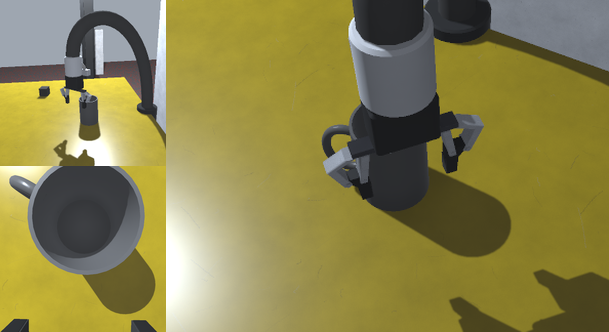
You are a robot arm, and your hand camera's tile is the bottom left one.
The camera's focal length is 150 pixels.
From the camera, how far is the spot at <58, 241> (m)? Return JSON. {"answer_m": 0.174}
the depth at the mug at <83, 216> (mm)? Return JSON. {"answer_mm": 197}
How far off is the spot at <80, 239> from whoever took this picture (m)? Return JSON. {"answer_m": 0.200}
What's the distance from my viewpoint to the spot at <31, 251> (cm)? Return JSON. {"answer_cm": 20.4}
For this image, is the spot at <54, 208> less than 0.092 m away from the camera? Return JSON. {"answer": false}
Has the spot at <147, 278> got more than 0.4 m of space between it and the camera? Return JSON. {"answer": false}
